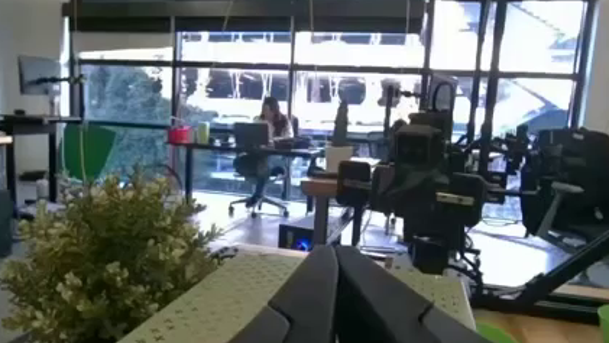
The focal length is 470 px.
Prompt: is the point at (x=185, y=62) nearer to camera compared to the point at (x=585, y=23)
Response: No.

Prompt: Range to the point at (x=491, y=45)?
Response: 407 cm.

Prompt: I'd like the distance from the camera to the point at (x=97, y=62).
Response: 503 cm.

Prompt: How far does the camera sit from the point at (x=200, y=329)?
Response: 30 cm.

